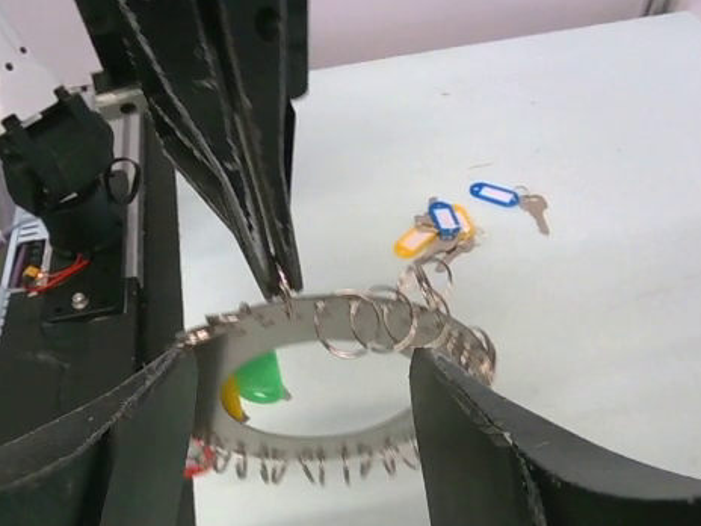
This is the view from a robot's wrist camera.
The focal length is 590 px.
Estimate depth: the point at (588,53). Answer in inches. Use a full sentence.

From the lens, the point at (588,53) is about 30.7 inches away.

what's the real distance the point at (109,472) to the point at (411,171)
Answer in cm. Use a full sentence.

As the crow flies, the point at (109,472) to the point at (411,171) is 56.8 centimeters.

